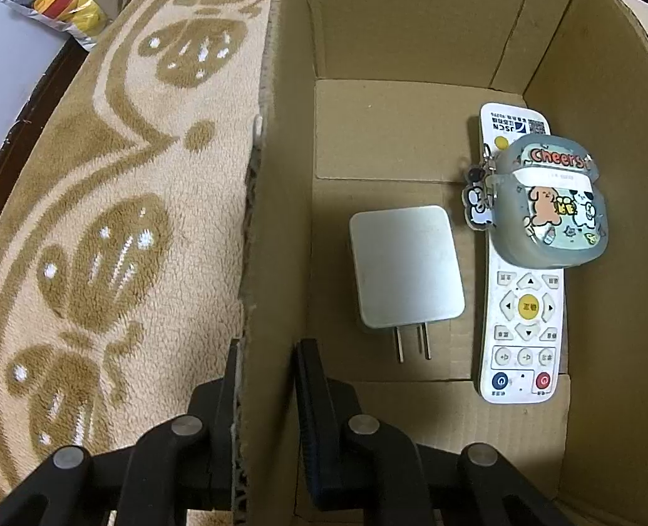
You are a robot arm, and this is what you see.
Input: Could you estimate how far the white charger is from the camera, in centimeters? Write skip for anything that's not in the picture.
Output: The range from the camera to the white charger is 15.8 cm.
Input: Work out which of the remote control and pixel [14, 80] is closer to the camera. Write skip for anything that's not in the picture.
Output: Weighing the remote control against pixel [14, 80] for camera distance, the nearer is the remote control.
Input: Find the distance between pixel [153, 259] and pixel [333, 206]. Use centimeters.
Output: Straight-line distance, pixel [153, 259] to pixel [333, 206]: 10.4 cm.
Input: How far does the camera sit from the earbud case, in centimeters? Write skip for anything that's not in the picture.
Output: The scene depth at the earbud case is 13.3 cm.
